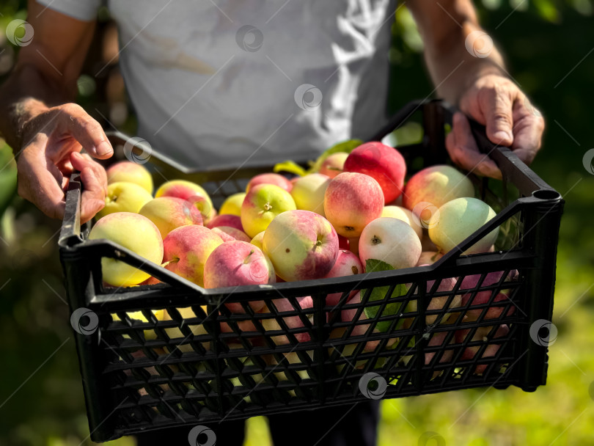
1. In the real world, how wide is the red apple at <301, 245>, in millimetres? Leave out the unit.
73
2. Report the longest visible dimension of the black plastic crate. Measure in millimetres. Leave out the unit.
440
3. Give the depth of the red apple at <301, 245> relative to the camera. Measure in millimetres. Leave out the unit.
877
